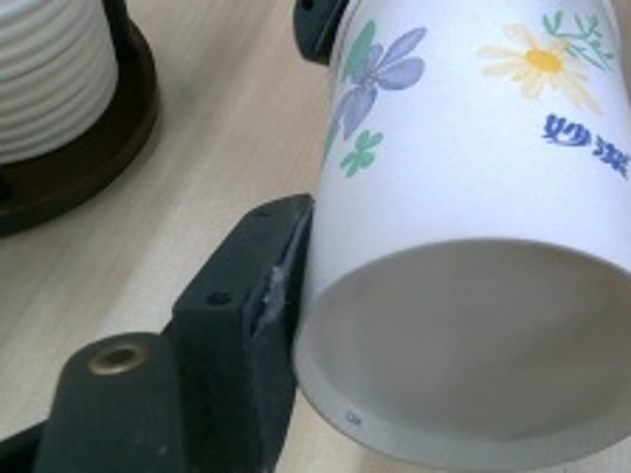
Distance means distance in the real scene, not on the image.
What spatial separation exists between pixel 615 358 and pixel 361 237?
1.40 inches

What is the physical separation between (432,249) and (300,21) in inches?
3.55

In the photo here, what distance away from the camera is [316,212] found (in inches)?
3.41

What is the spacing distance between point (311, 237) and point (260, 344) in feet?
0.060

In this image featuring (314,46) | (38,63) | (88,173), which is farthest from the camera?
(88,173)

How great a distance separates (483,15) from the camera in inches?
3.33

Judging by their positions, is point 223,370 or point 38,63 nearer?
point 223,370

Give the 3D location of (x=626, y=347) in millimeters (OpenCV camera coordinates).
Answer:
(38, 14, 71)

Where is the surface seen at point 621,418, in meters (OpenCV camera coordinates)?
(0.042, 0.025, 0.079)

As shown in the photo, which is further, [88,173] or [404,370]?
[88,173]

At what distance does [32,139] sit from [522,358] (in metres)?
0.163

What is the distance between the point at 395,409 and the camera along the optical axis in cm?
8.6

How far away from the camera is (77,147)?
0.656ft

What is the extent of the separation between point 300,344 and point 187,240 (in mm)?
127

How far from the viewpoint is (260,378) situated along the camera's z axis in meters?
0.073

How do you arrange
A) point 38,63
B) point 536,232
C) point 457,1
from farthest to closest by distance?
point 38,63 → point 457,1 → point 536,232

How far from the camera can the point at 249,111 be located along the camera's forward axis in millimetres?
230

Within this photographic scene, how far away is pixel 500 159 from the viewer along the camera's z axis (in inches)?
2.71

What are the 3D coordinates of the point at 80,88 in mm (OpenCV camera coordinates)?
(-68, -44, 191)

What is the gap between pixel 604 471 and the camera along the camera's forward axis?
0.172 meters

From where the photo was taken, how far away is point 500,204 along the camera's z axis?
65mm

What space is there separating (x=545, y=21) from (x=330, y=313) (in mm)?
52

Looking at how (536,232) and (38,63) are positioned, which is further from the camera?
(38,63)
